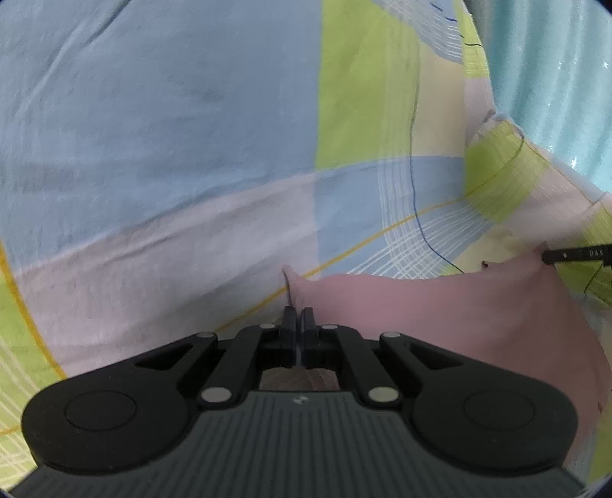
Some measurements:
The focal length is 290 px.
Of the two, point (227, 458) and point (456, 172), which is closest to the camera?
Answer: Comparing point (227, 458) with point (456, 172), the nearer to the camera is point (227, 458).
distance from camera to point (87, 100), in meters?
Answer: The z-distance from the camera to point (87, 100) is 0.080 m.
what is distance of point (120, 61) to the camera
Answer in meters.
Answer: Measured from the camera, point (120, 61) is 0.083 m away.
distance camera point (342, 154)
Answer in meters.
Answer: The camera's distance to point (342, 154) comes out to 0.192 m.
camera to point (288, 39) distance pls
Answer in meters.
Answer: The estimated depth of point (288, 39) from the camera is 0.125 m.
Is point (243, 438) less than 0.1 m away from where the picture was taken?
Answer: Yes.
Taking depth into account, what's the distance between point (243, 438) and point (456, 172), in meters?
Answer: Point (243, 438) and point (456, 172) are 0.442 m apart.
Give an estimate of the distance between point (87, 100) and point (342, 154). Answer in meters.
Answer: A string stretched from point (87, 100) to point (342, 154) would measure 0.162 m.
